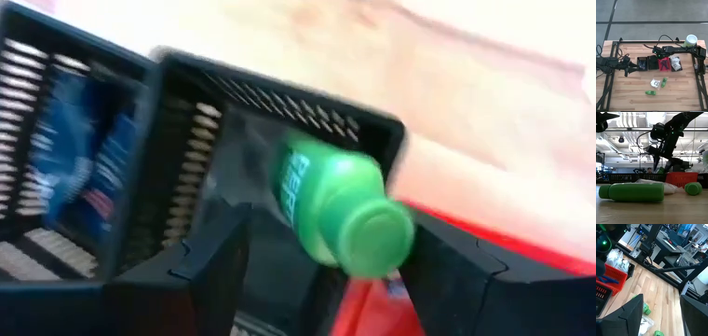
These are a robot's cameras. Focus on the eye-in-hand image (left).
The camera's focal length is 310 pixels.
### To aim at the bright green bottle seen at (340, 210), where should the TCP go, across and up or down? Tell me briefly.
Shift 0.1 centimeters right and 1.6 centimeters up.

